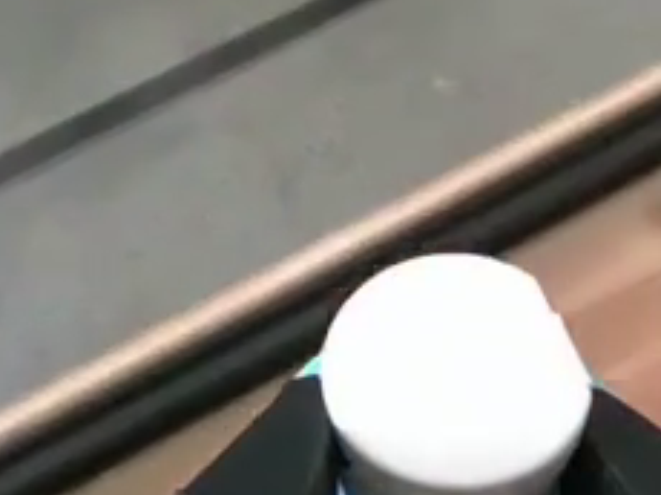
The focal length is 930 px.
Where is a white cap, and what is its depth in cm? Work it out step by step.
Pixel: (455, 384)
Edge pixels: (341, 436), (587, 378)
Size in pixels = √((587 − 341)² + (436 − 378)²) = 253 px
Actual size ≈ 2.4 cm
Depth = focal length × actual size ÷ size in pixels = 930 × 2.4 ÷ 253 = 8.8 cm
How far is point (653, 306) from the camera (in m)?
0.299
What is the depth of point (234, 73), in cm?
163.5
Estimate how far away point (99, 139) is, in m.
1.603
